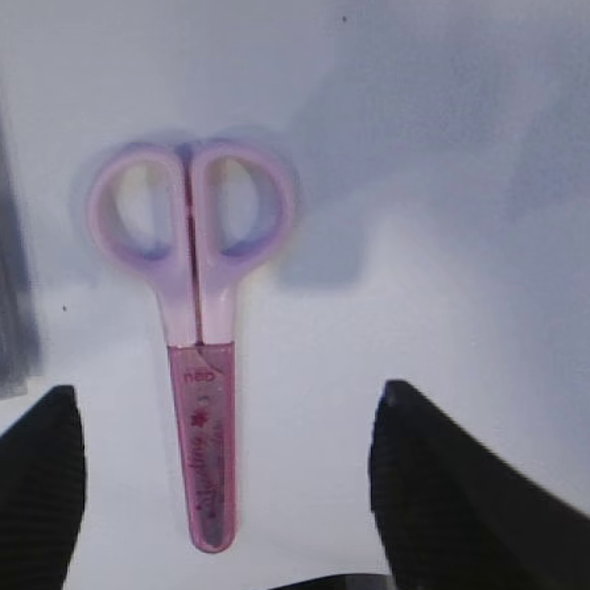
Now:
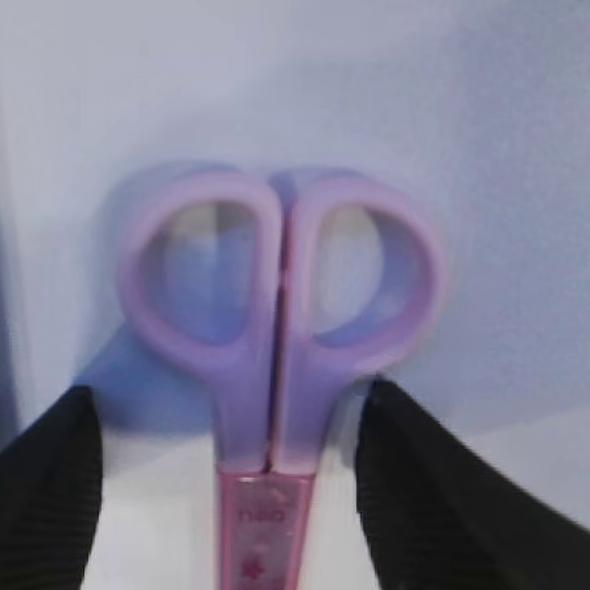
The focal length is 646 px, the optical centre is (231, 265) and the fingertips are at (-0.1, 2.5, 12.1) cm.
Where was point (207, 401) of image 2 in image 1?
[155, 299]
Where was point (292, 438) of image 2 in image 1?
[212, 319]
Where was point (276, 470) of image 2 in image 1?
[205, 342]
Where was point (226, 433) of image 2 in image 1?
[168, 320]
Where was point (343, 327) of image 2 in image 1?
[239, 242]
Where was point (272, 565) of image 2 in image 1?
[212, 414]
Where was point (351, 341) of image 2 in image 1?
[244, 251]
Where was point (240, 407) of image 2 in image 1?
[174, 298]
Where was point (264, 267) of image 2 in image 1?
[177, 204]
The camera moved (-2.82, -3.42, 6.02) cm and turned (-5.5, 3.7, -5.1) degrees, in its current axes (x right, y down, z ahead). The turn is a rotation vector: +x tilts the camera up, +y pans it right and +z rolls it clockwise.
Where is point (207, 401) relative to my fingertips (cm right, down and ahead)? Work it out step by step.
In image 1: (155, 299)
Lens distortion: small
Corrected for the turn = (155, 299) rotated by (5.5, -3.7, 5.1) degrees = (112, 228)
Disparity in y = 228 - 401 = -173 px
Pixels from centre = 228 - 265 = -37 px
Depth = (focal length · move down - pixels from centre · move ahead) / disparity = (646 · (-3.42) - (-37) · 6.02) / (-173) = (-2209.32 - (-222.74)) / (-173) = -1986.58 / (-173) = 11.5 cm
Right of the camera = (x - centre x) · depth / focal length = (207 - 231) · 11.5 / 646 = -0.4 cm
Down from the camera = (y - centre y) · depth / focal length = (401 - 265) · 11.5 / 646 = 2.4 cm
From the fingertips = (right, down, depth) - fingertips = (-0.4, 2.4, 11.5) - (-0.1, 2.5, 12.1) = (-0.3, -0.1, -0.6) cm
If I closed now, would that point be between the fingertips? yes
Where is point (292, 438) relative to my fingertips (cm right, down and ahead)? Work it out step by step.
In image 1: (212, 319)
Lens distortion: small
Corrected for the turn = (212, 319) rotated by (5.5, -3.7, 5.1) degrees = (168, 253)
Disparity in y = 253 - 438 = -185 px
Pixels from centre = 253 - 265 = -12 px
Depth = (focal length · move down - pixels from centre · move ahead) / disparity = (646 · (-3.42) - (-12) · 6.02) / (-185) = (-2209.32 - (-72.24)) / (-185) = -2137.08 / (-185) = 11.6 cm
Right of the camera = (x - centre x) · depth / focal length = (292 - 231) · 11.6 / 646 = 1.1 cm
Down from the camera = (y - centre y) · depth / focal length = (438 - 265) · 11.6 / 646 = 3.1 cm
From the fingertips = (right, down, depth) - fingertips = (1.1, 3.1, 11.6) - (-0.1, 2.5, 12.1) = (1.2, 0.6, -0.5) cm
If I closed now, would that point be between the fingertips? yes
